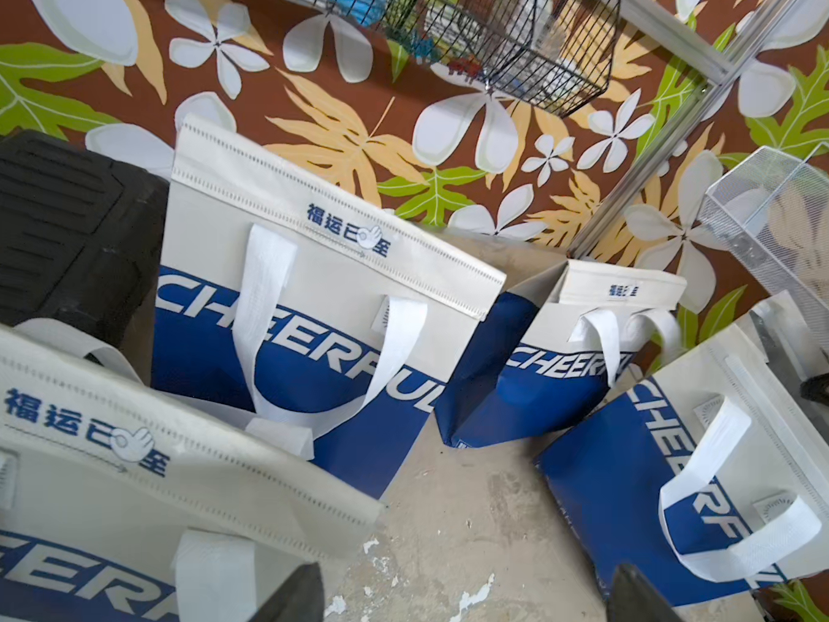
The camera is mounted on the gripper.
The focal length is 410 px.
My fingers reach the white handle strap seen at (272, 250) once I move 5 inches left, 1 inch up and 7 inches forward.
The bag seen at (312, 294) has a depth from the camera of 11 inches.
The lateral offset of the bag seen at (312, 294) from the gripper fingertips is 4 inches left.
